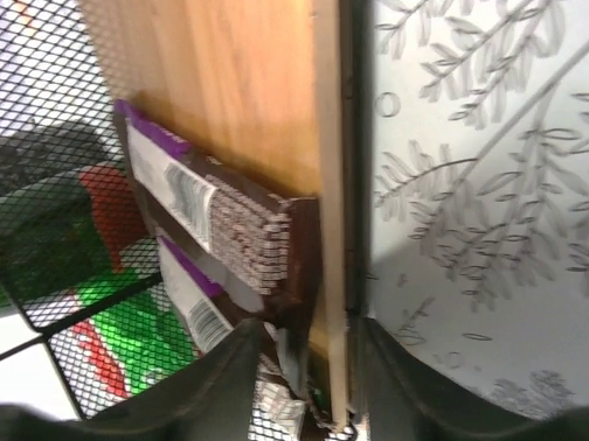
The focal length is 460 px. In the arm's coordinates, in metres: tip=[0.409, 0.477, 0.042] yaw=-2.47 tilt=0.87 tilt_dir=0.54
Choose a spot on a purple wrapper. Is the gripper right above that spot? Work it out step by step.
Purple wrapper: pixel (168, 141)
Where the gripper would land: (309, 331)
Offset right in the image ≈ -0.071 m
Offset up in the image ≈ 0.039 m
Image right, in the arm's axes = (cos(yaw), sin(yaw)) = (cos(-2.47), sin(-2.47)) = (-0.783, -0.622)
Image up, in the arm's axes = (-sin(yaw), cos(yaw)) = (0.622, -0.783)
Move = offset right × image right + offset up × image up = -0.071 × (-0.783, -0.622) + 0.039 × (0.622, -0.783) = (0.080, 0.014) m
Target = tip + move = (0.409, 0.477) + (0.080, 0.014) = (0.489, 0.491) m
Distance to move = √(0.080² + 0.014²) = 0.081 m
Lined up (within 0.02 m)? 0.081 ≥ 0.02, so no
